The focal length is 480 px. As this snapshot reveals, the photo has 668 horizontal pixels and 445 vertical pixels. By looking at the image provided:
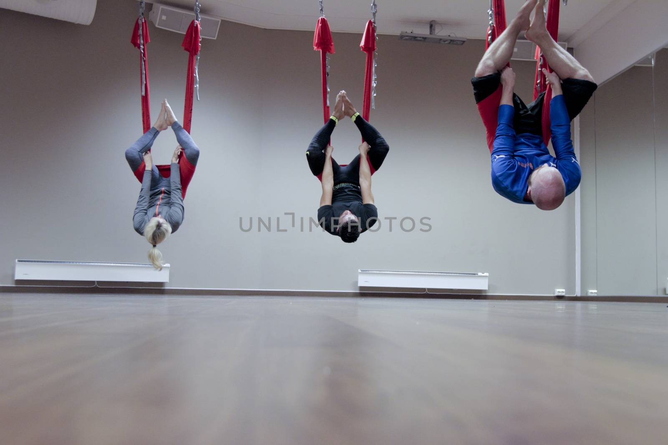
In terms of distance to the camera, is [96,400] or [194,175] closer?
[96,400]

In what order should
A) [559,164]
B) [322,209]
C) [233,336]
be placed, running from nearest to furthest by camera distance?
[233,336], [559,164], [322,209]

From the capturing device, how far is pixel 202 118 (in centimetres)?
589

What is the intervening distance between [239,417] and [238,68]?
6.08 meters

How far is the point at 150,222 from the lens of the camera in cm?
345

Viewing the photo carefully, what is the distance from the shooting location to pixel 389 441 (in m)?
0.38

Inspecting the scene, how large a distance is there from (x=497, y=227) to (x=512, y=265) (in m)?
0.52

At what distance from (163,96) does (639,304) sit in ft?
18.5

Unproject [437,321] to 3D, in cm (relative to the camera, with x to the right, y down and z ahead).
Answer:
(40, 38, 185)

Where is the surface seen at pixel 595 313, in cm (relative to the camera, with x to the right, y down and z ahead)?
(145, 51, 270)

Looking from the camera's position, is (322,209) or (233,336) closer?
(233,336)

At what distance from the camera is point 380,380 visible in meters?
0.65

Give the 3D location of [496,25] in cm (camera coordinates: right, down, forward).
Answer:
(90, -109, 269)

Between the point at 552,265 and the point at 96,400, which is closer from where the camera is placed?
the point at 96,400

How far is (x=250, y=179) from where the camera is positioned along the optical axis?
5.98 meters

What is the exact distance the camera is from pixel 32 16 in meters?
5.50

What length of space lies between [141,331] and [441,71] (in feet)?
19.2

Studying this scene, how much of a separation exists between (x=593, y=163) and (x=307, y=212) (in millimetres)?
3682

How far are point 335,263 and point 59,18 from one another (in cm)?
412

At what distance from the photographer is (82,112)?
222 inches

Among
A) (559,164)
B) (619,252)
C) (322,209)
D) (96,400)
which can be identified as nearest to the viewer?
(96,400)

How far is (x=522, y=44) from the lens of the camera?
5.98 m

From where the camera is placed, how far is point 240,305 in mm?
2988
